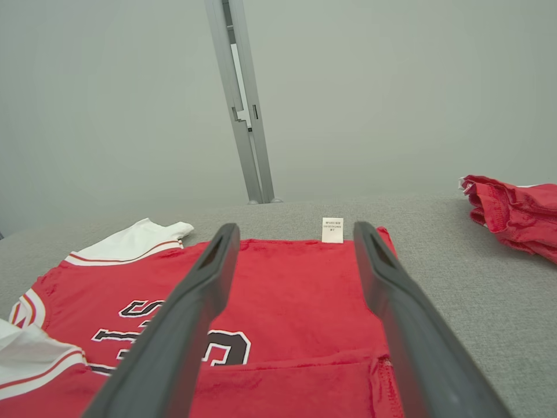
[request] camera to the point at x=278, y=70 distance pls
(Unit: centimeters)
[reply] 67.8 centimeters
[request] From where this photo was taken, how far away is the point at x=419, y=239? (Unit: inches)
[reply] 13.5 inches
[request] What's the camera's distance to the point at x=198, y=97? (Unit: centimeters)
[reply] 73.1 centimeters
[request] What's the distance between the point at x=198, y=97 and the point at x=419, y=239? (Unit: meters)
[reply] 0.628 meters
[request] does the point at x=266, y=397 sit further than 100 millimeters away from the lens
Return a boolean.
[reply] true
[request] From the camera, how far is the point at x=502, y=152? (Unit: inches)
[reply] 27.2 inches
